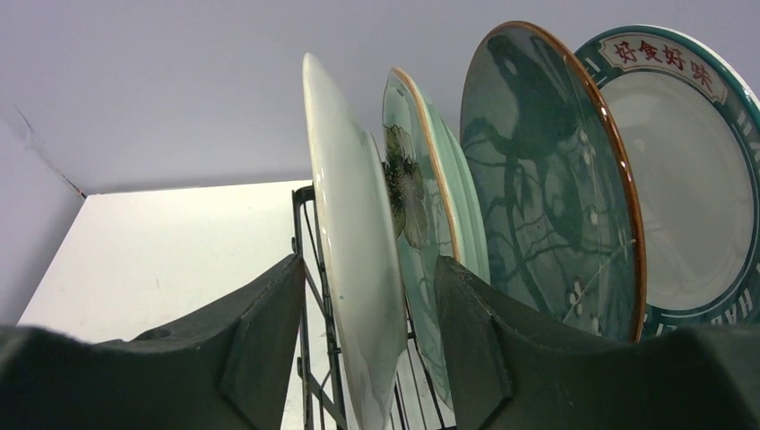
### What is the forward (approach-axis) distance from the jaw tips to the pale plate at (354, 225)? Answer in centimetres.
About 0.9 cm.

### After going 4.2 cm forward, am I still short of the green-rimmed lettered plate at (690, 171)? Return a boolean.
true

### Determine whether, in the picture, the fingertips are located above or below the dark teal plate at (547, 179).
In the picture, the fingertips are below the dark teal plate at (547, 179).

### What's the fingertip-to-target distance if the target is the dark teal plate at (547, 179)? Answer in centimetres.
Roughly 12.1 cm.

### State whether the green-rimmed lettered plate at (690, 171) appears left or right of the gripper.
Hmm, right.

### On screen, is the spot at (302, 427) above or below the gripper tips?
In the image, the spot at (302, 427) is below the gripper tips.

